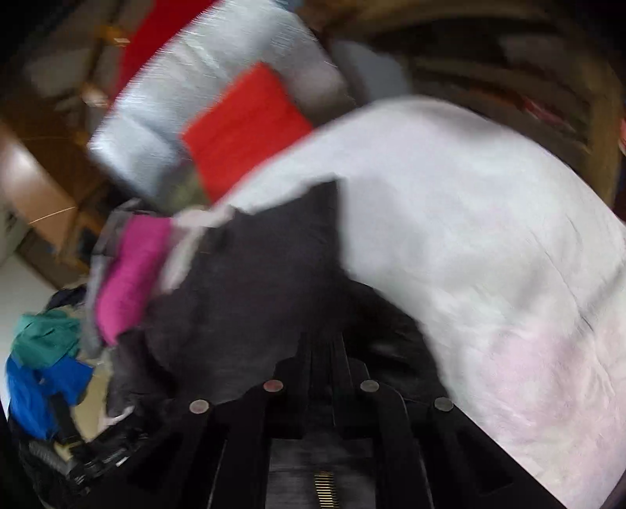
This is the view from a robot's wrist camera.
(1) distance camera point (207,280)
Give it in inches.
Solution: roughly 13.6 inches
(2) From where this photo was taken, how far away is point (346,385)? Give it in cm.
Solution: roughly 7.8 centimeters
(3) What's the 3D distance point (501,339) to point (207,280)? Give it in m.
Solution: roughly 0.374 meters
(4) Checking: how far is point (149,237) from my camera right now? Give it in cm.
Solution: roughly 47.4 centimeters
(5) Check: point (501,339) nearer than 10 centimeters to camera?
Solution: no
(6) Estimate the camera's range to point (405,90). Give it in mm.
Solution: roughly 697 millimeters
